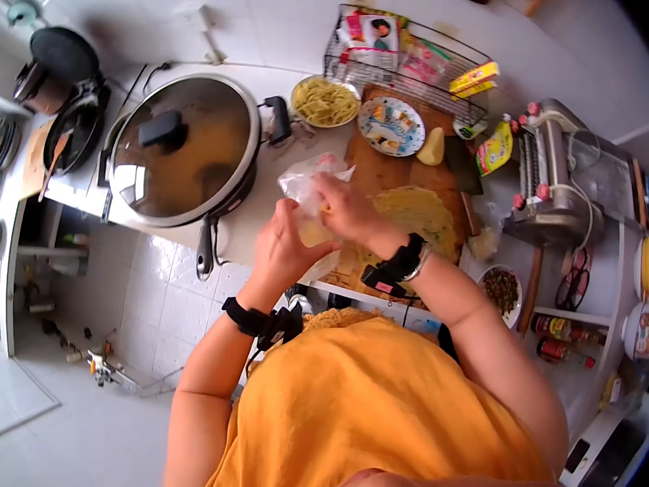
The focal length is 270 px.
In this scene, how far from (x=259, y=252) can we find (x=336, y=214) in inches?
4.59

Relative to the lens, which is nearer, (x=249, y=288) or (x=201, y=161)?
(x=249, y=288)

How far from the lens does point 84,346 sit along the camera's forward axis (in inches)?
41.16

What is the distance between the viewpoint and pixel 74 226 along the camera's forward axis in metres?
1.146

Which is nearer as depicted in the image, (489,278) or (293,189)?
(293,189)

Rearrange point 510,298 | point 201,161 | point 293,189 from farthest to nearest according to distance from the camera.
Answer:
point 510,298 > point 201,161 > point 293,189

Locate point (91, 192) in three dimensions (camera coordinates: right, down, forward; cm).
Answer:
(-83.0, -19.6, 69.3)

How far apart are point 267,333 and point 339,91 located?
0.636 m

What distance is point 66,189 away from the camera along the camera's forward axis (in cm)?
69.5

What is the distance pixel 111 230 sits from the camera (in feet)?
4.201

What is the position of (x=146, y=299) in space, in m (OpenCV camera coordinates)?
(-1.032, 0.329, 1.310)

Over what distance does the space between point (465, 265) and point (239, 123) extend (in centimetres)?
67.2

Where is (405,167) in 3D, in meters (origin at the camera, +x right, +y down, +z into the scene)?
(0.216, -0.198, 0.669)

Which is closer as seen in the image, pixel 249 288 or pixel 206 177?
pixel 249 288

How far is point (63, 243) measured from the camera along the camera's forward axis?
1.141 m

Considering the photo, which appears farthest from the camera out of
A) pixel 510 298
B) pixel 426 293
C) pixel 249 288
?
pixel 510 298

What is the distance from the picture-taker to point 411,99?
0.649m

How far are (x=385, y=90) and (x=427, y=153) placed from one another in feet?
0.715

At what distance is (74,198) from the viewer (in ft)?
2.279

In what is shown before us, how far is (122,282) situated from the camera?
131.5 centimetres

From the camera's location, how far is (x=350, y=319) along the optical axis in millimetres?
444

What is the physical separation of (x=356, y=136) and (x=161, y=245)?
4.276 feet

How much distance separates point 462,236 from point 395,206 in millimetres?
213
